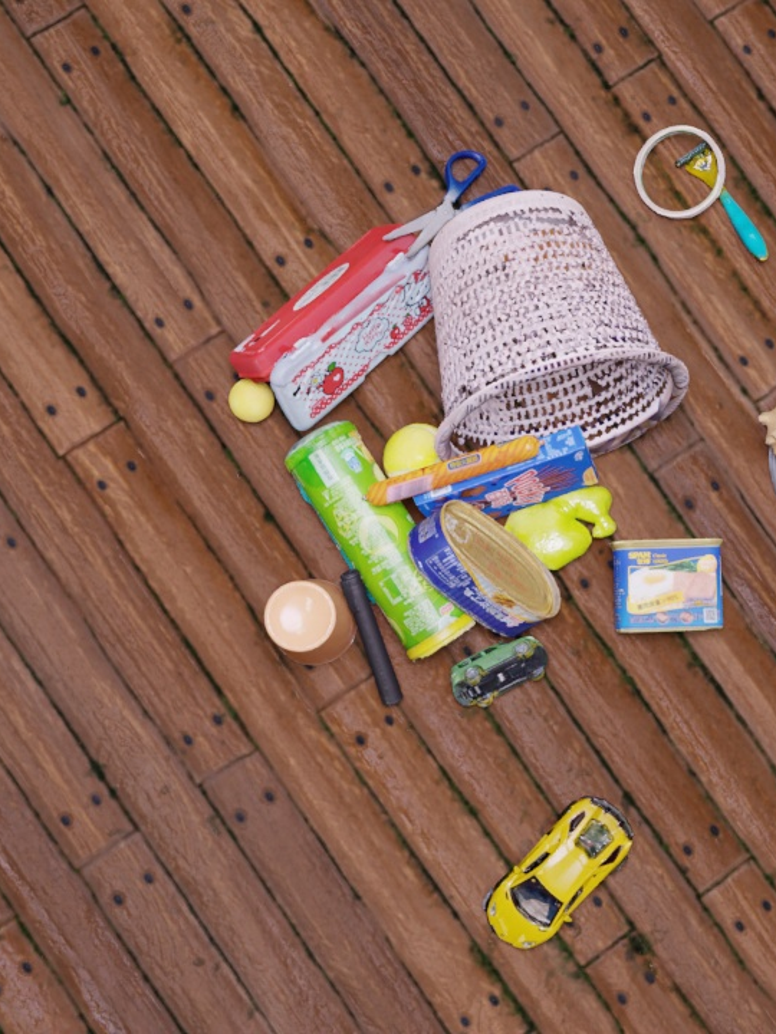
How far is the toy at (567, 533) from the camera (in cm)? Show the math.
Opposite edges: (506, 529), (611, 493)
Real size ≈ 10.2 cm
Size in the image = √((611 - 506)² + (529 - 493)²) = 111 px
Focal length ≈ 1320 px
Depth = focal length × real size / size in the image = 1320 × 10.2 / 111 = 121.3 cm
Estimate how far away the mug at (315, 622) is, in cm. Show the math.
Opposite edges: (263, 622), (353, 622)
Real size ≈ 7.8 cm
Size in the image = 353 - 263 = 90 px
Depth = focal length × real size / size in the image = 1320 × 7.8 / 90 = 114.4 cm
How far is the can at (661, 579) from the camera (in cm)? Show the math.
Opposite edges: (614, 586), (722, 586)
Real size ≈ 9.9 cm
Size in the image = 722 - 614 = 108 px
Depth = focal length × real size / size in the image = 1320 × 9.9 / 108 = 121.0 cm
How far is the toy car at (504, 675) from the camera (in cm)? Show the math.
Opposite edges: (452, 694), (543, 646)
Real size ≈ 9.3 cm
Size in the image = √((543 - 452)² + (694 - 646)²) = 103 px
Depth = focal length × real size / size in the image = 1320 × 9.3 / 103 = 119.2 cm
